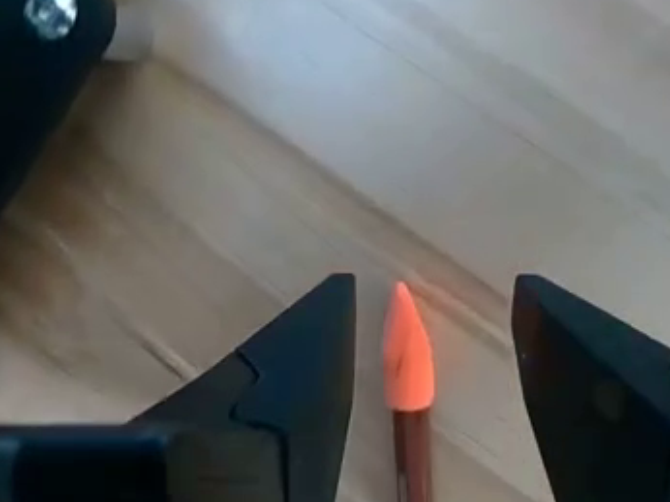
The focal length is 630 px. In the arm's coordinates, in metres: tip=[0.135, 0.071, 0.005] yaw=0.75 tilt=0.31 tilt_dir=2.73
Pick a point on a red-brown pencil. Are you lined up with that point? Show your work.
Red-brown pencil: pixel (407, 344)
Going straight down, the gripper lands at: (450, 281)
Gap right in the picture ≈ -0.009 m
Gap up in the picture ≈ -0.012 m
Picture right, in the arm's axes = (cos(yaw), sin(yaw)) = (cos(0.75), sin(0.75)) = (0.732, 0.682)
Picture up, in the arm's axes = (-sin(yaw), cos(yaw)) = (-0.682, 0.732)
Move = gap right × picture right + gap up × picture up = -0.009 × (0.732, 0.682) + (-0.012) × (-0.682, 0.732) = (0.002, -0.015) m
New position = tip + move = (0.135, 0.071) + (0.002, -0.015) = (0.137, 0.056) m
Length of the move = √(0.002² + (-0.015)²) = 0.015 m
Lined up (within 0.02 m)? 0.015 < 0.02, so yes
